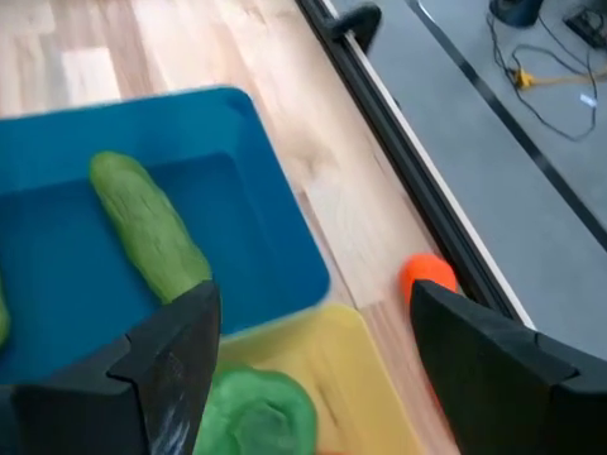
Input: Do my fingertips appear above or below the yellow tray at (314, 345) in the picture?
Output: above
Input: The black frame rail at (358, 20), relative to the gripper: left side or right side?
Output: right
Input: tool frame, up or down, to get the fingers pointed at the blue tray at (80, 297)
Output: down
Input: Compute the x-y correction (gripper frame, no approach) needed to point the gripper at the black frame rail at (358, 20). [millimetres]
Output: right: 82 millimetres; up: 115 millimetres
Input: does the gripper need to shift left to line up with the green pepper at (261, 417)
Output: yes
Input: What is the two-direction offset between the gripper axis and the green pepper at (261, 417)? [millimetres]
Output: left: 18 millimetres; down: 103 millimetres
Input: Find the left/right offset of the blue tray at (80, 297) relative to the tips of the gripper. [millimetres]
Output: left: 150 millimetres
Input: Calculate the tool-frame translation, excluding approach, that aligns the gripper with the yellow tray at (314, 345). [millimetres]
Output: right: 18 millimetres; down: 130 millimetres
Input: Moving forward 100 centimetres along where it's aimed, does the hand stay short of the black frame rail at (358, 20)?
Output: no
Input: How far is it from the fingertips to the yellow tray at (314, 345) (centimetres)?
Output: 20.3 centimetres
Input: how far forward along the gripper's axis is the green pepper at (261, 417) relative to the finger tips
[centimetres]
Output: 6.1 centimetres
